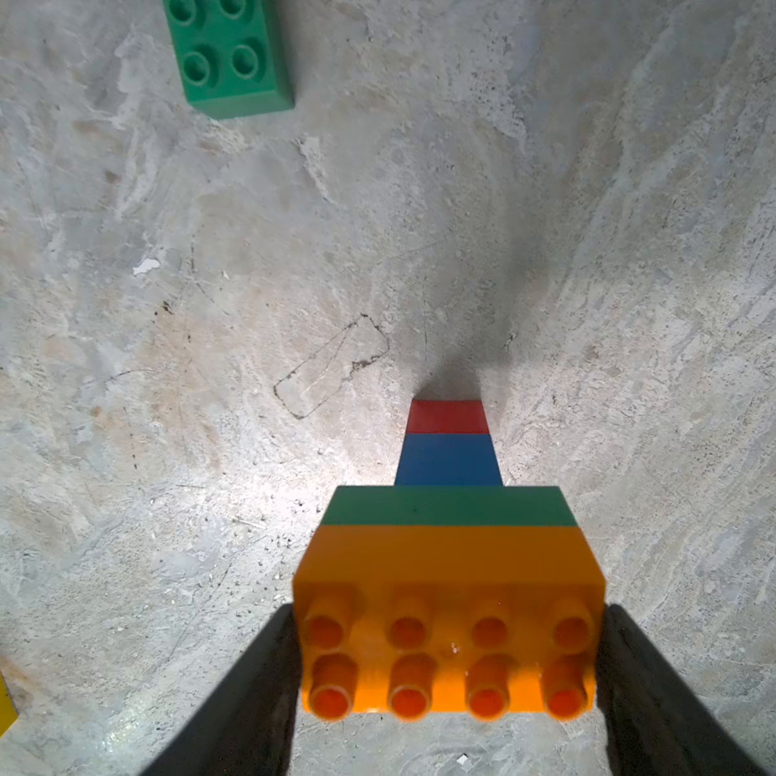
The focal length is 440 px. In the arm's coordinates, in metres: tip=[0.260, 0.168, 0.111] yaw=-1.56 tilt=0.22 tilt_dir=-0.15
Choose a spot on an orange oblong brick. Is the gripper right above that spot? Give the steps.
Orange oblong brick: pixel (449, 625)
Going straight down, the gripper lands at: (448, 632)
Offset right in the image ≈ 0.000 m
Offset up in the image ≈ 0.006 m
Image right, in the arm's axes = (cos(yaw), sin(yaw)) = (cos(-1.56), sin(-1.56)) = (0.011, -1.000)
Image up, in the arm's axes = (-sin(yaw), cos(yaw)) = (1.000, 0.011)
Move = offset right × image right + offset up × image up = 0.000 × (0.011, -1.000) + 0.006 × (1.000, 0.011) = (0.006, 0.000) m
Target = tip + move = (0.260, 0.168) + (0.006, 0.000) = (0.266, 0.168) m
Length of the move = √(0.006² + 0.000²) = 0.006 m
Lined up (within 0.02 m)? 0.006 < 0.02, so yes
